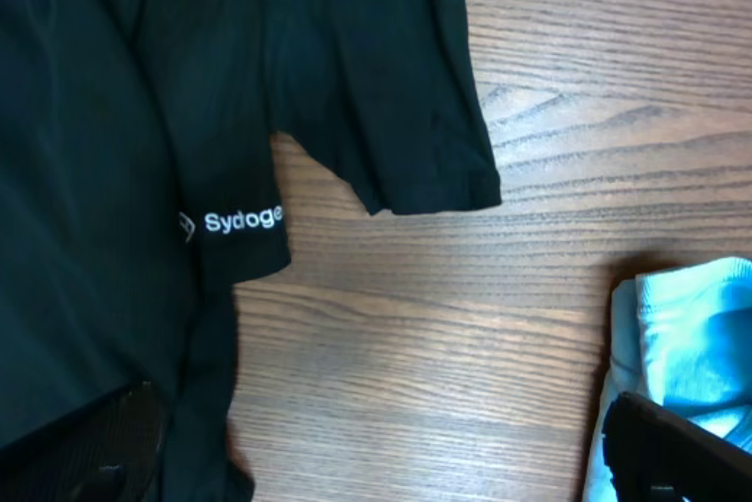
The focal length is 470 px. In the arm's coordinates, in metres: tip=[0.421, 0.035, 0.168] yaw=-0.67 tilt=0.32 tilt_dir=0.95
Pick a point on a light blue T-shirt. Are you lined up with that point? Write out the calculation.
Light blue T-shirt: pixel (729, 325)
Where the gripper would land: (388, 259)
Offset right in the image: about 0.184 m
Offset up in the image: about -0.030 m
Image right, in the arm's axes = (cos(yaw), sin(yaw)) = (cos(-0.67), sin(-0.67)) = (0.784, -0.621)
Image up, in the arm's axes = (-sin(yaw), cos(yaw)) = (0.621, 0.784)
Move = offset right * image right + offset up * image up = 0.184 * (0.784, -0.621) + (-0.030) * (0.621, 0.784) = (0.126, -0.138) m
Target = tip + move = (0.421, 0.035) + (0.126, -0.138) = (0.547, -0.103) m
Distance to move = sqrt(0.126^2 + (-0.138)^2) = 0.187 m
Lined up (within 0.02 m)? 0.187 >= 0.02, so no
